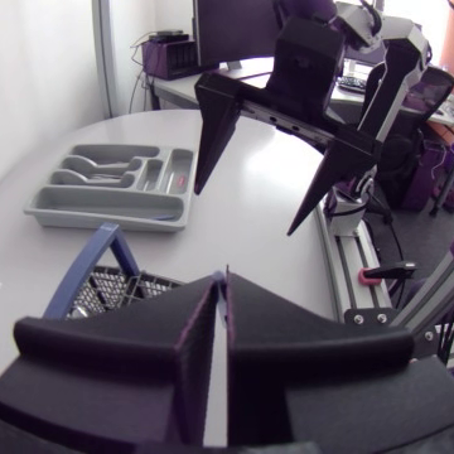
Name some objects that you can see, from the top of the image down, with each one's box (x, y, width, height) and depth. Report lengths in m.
computer monitor: [193, 0, 87, 66]; 1.171 m
dark purple box: [141, 40, 77, 41]; 1.281 m
computer keyboard: [337, 76, 29, 19]; 1.434 m
gray cutlery tray: [24, 145, 171, 86]; 0.574 m
blue-handled black basket: [43, 223, 139, 96]; 0.297 m

